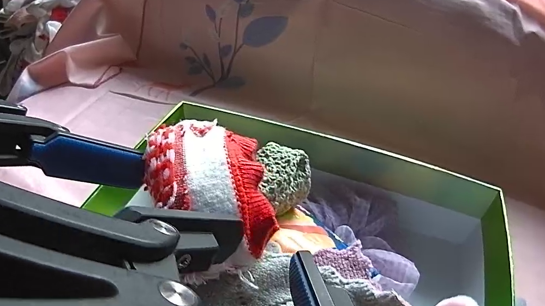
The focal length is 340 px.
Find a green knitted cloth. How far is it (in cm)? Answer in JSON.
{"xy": [285, 184], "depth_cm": 16.6}
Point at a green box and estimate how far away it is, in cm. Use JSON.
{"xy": [452, 216], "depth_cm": 22.6}
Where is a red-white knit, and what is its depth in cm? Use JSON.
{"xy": [203, 167], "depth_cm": 13.3}
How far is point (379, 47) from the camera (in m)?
0.34
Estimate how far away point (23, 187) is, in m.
0.30
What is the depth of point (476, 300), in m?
0.18
